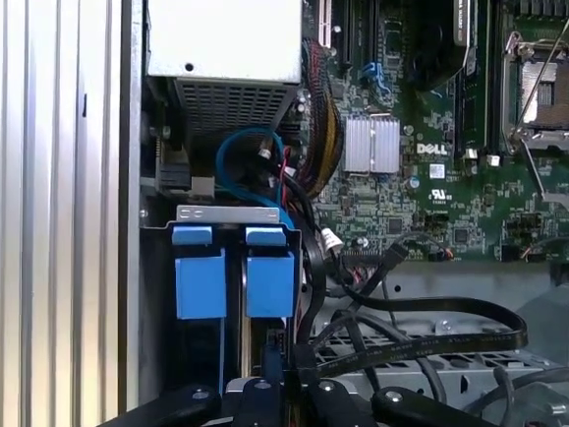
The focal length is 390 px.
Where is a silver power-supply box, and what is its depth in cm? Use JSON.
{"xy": [229, 53], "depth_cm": 15.5}
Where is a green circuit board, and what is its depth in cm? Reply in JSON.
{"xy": [483, 209], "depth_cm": 32.2}
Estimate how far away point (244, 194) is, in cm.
22.4
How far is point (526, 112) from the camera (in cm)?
32.1
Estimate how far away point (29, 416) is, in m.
0.305
